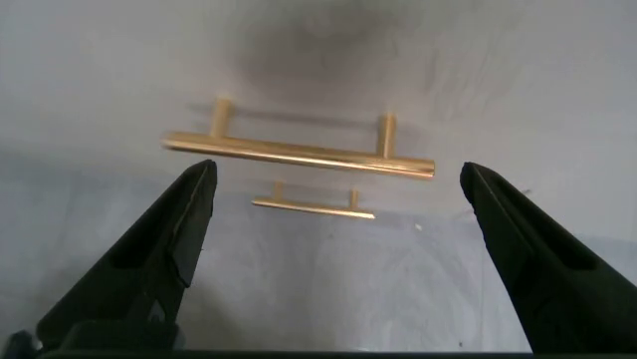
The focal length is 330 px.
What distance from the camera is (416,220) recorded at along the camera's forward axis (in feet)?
1.77

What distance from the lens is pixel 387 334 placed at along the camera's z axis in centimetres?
51.5

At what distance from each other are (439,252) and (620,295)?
1.610 feet

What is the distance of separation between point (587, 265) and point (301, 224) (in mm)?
486

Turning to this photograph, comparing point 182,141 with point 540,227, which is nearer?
point 540,227

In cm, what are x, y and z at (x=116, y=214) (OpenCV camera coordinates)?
(-36.1, 6.5, 58.6)

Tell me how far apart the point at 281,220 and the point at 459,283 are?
309 mm

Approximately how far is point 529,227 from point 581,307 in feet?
0.08

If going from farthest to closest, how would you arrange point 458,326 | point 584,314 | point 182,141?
point 458,326 → point 182,141 → point 584,314

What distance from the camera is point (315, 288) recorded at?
532 mm

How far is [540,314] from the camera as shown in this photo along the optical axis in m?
0.08

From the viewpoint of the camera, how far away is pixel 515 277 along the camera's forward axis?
9.3 centimetres

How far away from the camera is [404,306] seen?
522mm

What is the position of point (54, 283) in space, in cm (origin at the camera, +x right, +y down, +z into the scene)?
(-46.2, 18.4, 56.9)

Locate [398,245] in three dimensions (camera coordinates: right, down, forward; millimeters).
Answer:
(135, 110, 536)

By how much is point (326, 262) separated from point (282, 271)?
76 millimetres

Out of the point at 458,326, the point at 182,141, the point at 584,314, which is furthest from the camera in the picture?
the point at 458,326

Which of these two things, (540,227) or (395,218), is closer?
(540,227)

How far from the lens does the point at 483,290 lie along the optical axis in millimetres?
521

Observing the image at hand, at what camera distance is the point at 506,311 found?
1.697 ft

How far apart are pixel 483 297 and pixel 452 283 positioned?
53 millimetres

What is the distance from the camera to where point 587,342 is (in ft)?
0.22
